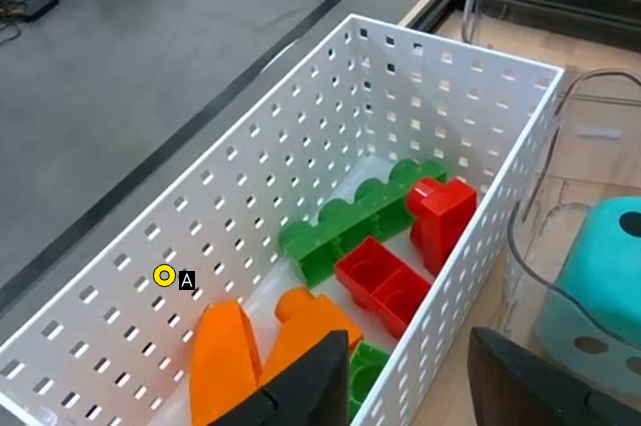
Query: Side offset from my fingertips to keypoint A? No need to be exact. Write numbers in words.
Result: left by one hundred eighteen millimetres
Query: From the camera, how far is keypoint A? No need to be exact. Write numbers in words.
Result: two hundred forty-six millimetres
